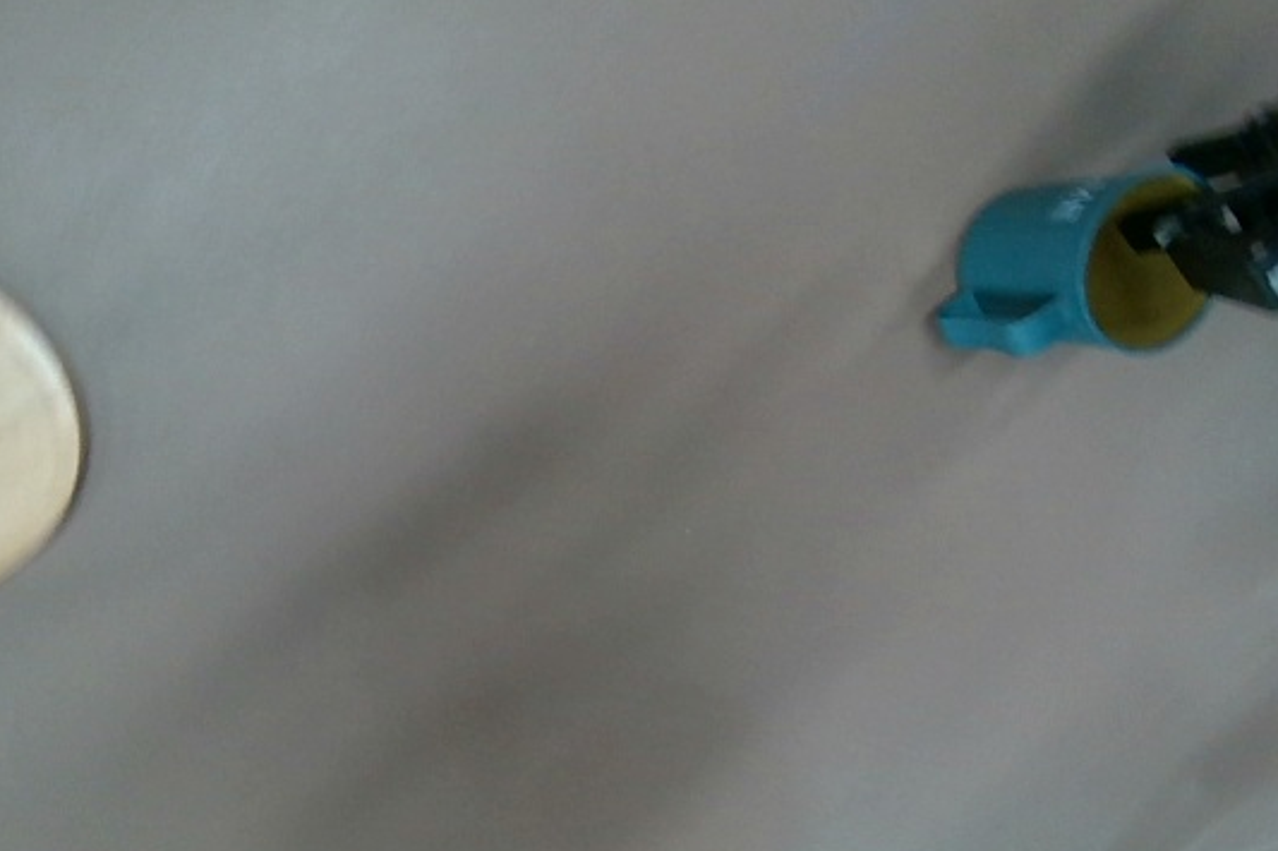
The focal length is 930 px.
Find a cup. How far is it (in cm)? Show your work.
Pixel: (1051, 274)
Edges: (1063, 182), (1076, 342)
Size in pixels = √((1076 - 1063)² + (342 - 182)²) = 161 px
True size ≈ 7.6 cm
Distance from the camera = focal length × true size / size in pixels = 930 × 7.6 / 161 = 43.9 cm
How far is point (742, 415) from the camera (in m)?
0.470
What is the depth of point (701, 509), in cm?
47.8
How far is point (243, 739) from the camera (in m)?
0.441
